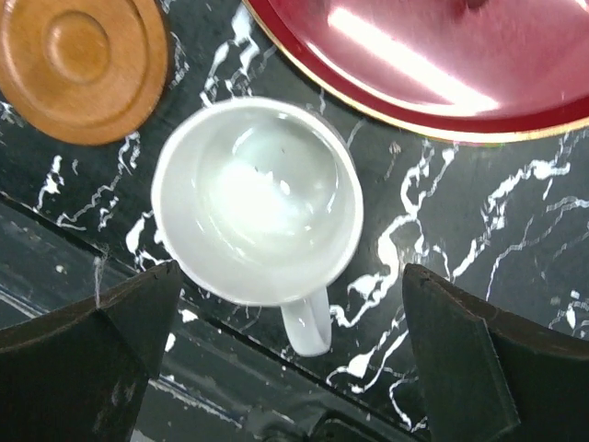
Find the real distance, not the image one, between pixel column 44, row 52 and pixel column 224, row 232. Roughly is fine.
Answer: Around 16 cm.
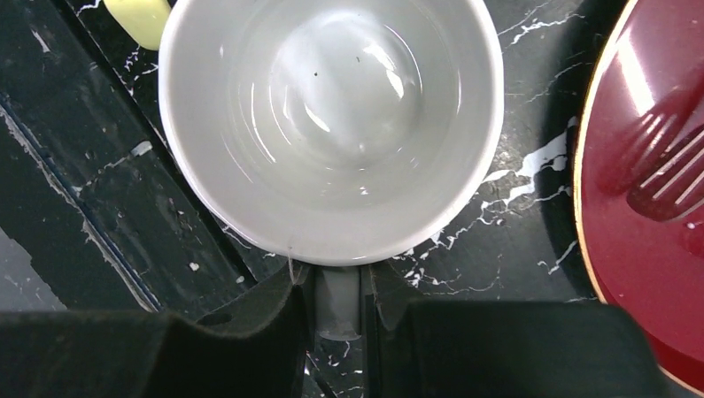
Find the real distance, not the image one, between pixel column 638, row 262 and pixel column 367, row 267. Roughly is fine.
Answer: Around 18 cm.
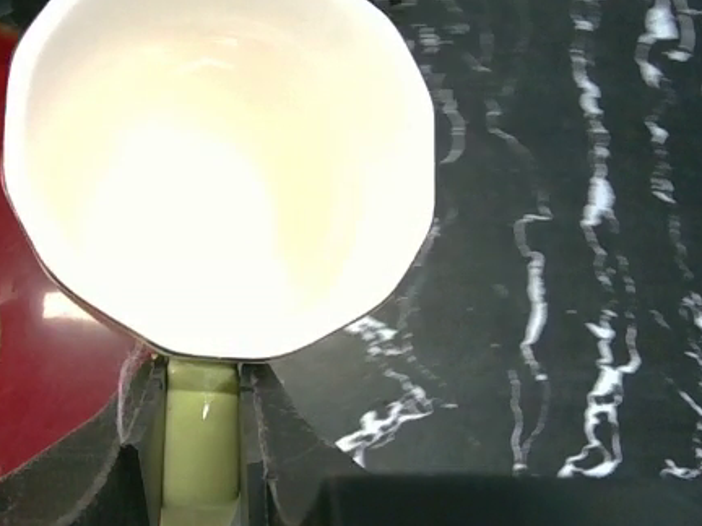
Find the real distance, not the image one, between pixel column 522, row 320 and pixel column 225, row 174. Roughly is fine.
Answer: Around 27 cm.
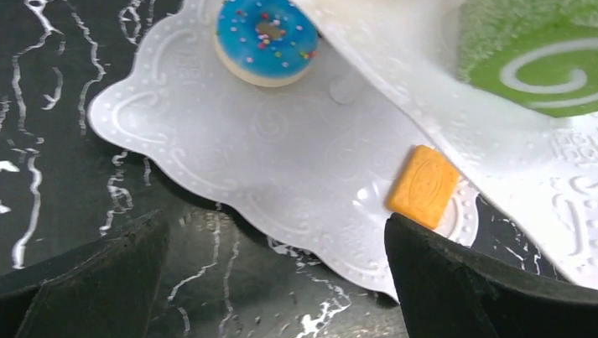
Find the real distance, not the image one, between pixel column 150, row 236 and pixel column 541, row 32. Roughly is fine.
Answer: Around 14 cm.
